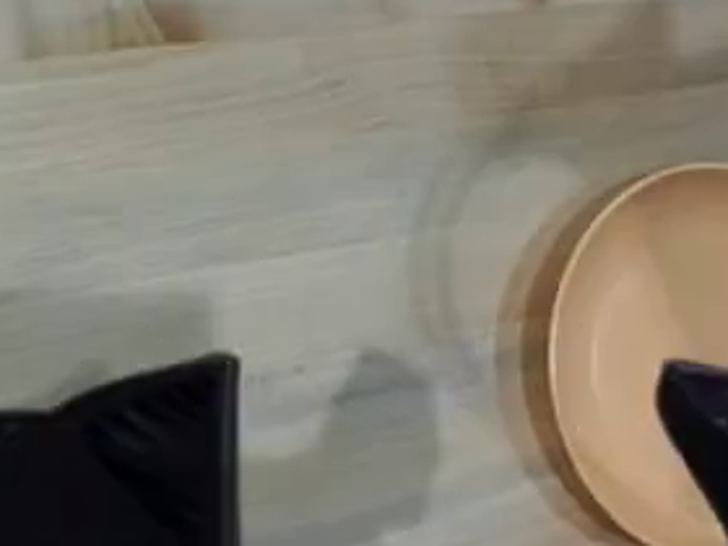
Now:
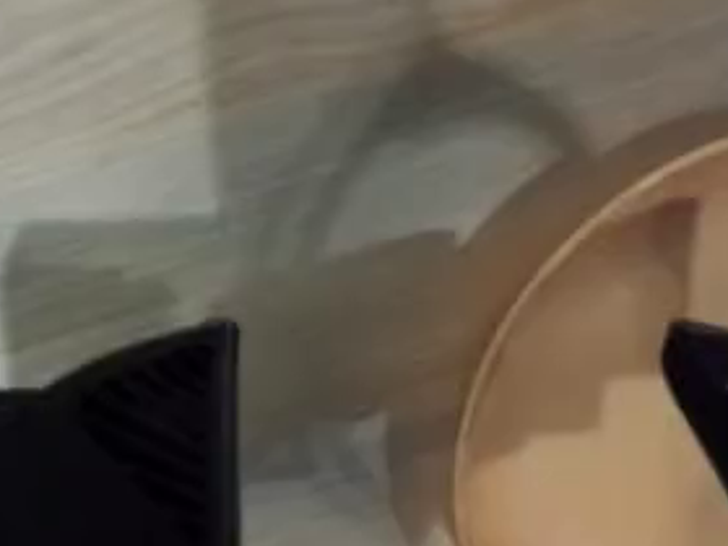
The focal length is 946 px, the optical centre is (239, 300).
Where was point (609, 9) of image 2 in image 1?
[610, 108]
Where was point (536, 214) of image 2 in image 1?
[578, 220]
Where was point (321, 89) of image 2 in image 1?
[459, 128]
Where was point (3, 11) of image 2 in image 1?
[296, 59]
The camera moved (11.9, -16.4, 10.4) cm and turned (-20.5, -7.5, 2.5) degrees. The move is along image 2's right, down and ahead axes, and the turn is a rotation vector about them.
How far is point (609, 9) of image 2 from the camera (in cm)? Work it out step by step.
In image 1: (610, 108)
Lens distortion: small
Without the rotation = (610, 108) rotated by (20.5, 7.5, -2.5) degrees = (821, -346)
Parallax in y = -346 − 9 = -355 px
Pixels from centre = -346 − 300 = -646 px
Depth = (focal length × move down − pixels from centre × move ahead) ÷ parallax = (946 × (-16.4) − (-646) × 10.4) ÷ (-355) = (-15514.4 − (-6718.4)) ÷ (-355) = -8796 ÷ (-355) = 24.8 cm
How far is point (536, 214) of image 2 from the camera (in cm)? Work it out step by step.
In image 1: (578, 220)
Lens distortion: small
Without the rotation = (578, 220) rotated by (20.5, 7.5, -2.5) degrees = (761, -187)
Parallax in y = -187 − 214 = -401 px
Pixels from centre = -187 − 300 = -487 px
Depth = (focal length × move down − pixels from centre × move ahead) ÷ parallax = (946 × (-16.4) − (-487) × 10.4) ÷ (-401) = (-15514.4 − (-5064.8)) ÷ (-401) = -10449.6 ÷ (-401) = 26.1 cm
